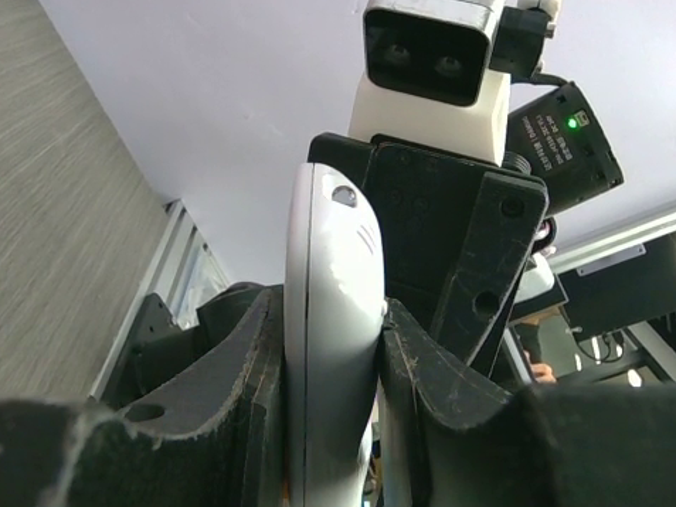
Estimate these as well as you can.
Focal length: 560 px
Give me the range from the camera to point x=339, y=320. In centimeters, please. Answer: 10 cm.
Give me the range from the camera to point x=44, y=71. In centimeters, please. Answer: 52 cm.
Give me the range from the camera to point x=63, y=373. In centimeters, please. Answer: 40 cm.
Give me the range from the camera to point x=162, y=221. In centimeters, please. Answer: 67 cm.
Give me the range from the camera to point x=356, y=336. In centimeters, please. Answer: 10 cm.
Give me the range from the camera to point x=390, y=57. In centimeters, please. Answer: 19 cm.
